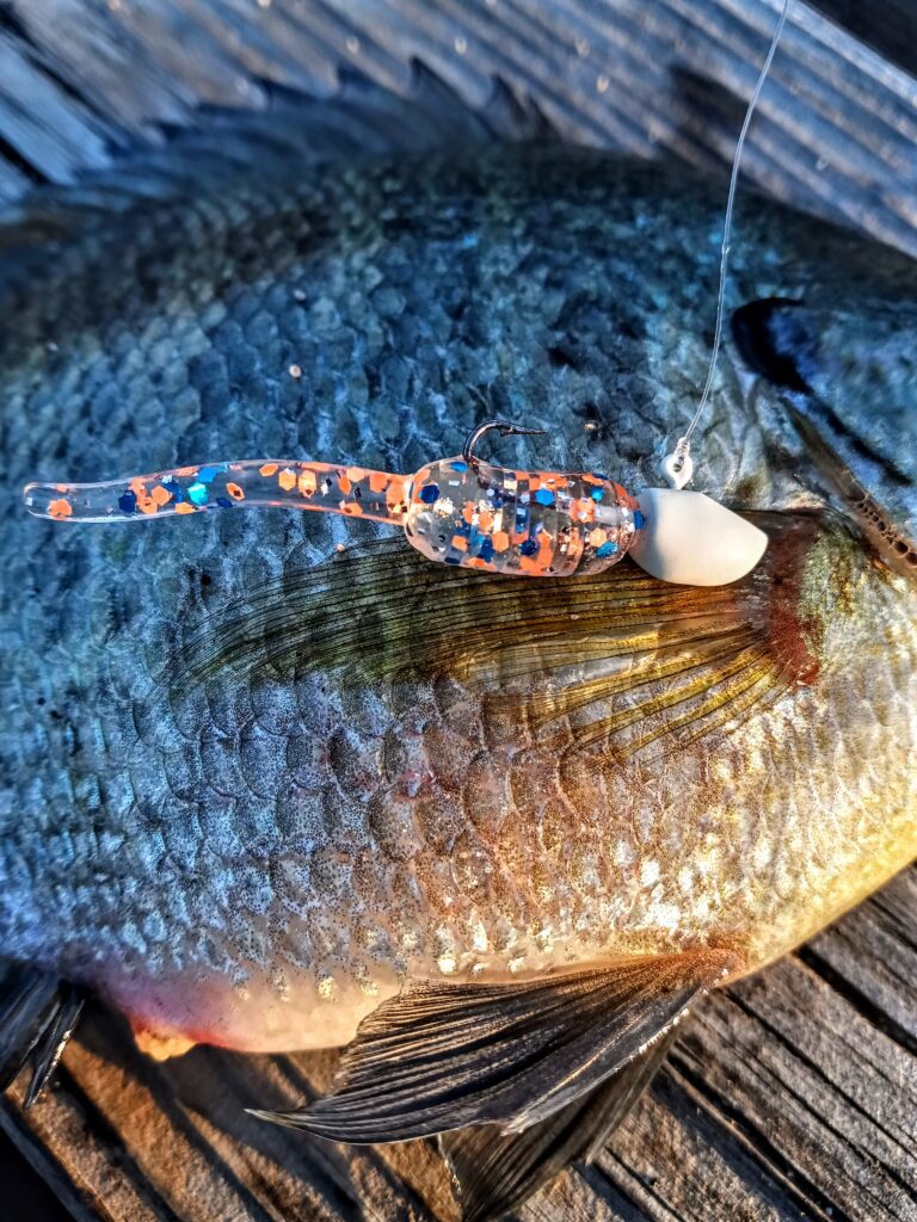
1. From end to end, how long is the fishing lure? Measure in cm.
5.5 centimetres
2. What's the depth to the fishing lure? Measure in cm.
8.2 centimetres
